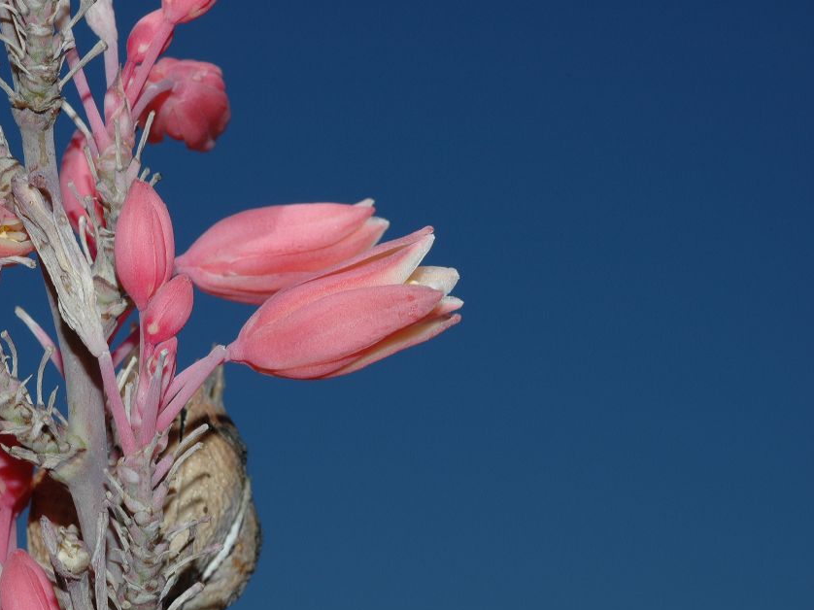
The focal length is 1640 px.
Measured along its longest side, the pink tubular flower near (351, 314) is about 0.03 meters.
The picture puts the pink petal near (334, 325) at a depth of 0.19 meters.
